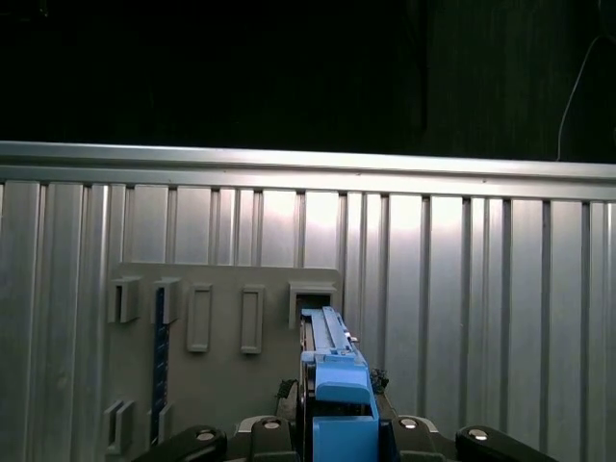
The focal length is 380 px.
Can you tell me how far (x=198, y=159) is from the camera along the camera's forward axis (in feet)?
1.156

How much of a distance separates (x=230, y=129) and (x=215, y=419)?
0.962m

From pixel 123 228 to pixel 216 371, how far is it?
6.11 inches

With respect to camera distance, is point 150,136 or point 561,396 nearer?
point 561,396

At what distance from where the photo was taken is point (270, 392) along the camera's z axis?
0.340 metres

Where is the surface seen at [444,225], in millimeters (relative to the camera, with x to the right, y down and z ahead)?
(129, -9, 361)

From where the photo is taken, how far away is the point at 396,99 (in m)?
1.172

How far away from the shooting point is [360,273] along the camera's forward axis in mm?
357

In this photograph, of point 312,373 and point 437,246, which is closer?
point 312,373

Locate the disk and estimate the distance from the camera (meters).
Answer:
(329, 341), 0.176 meters

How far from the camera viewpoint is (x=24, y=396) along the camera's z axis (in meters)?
0.342

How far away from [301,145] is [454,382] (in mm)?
916

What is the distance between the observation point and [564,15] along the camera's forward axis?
120.7cm

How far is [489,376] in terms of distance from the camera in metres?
0.357

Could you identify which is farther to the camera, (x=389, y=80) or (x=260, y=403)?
(x=389, y=80)

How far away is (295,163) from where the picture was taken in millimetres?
356

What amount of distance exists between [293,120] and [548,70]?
0.829m

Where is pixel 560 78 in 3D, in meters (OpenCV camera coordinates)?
(0.804, -0.500, 1.199)
